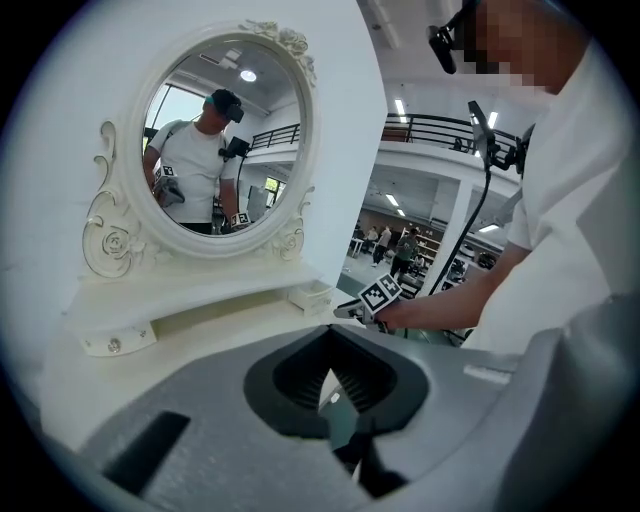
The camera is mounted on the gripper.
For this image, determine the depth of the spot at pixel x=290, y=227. 547 millimetres.
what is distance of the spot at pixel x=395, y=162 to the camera 2412 millimetres.
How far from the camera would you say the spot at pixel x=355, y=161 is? 774 millimetres.
